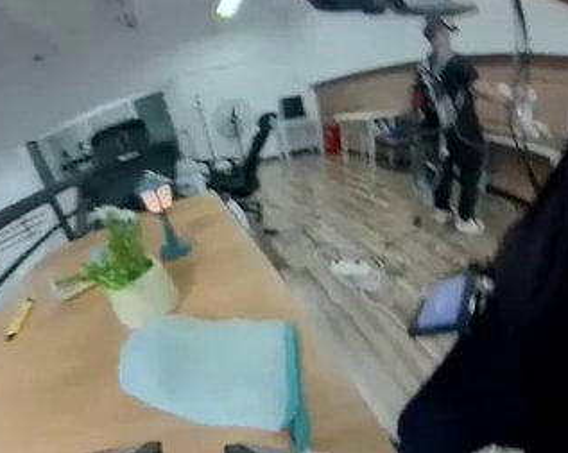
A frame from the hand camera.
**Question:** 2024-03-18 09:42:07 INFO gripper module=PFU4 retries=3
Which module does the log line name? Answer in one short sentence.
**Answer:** The log line names module PFU4.

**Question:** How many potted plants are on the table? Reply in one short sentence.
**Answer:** There is one potted plant on the table.

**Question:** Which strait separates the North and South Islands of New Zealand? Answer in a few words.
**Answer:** Cook Strait

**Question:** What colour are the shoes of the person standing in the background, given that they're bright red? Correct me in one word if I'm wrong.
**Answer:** White

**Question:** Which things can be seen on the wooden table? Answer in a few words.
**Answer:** Potted plant, small lantern, light blue cloth, yellow object

**Question:** How far does the camera sit from the point at column 214, row 373? No need to be exact. Tell me briefly.
**Answer:** Approximately 0.2 meters.

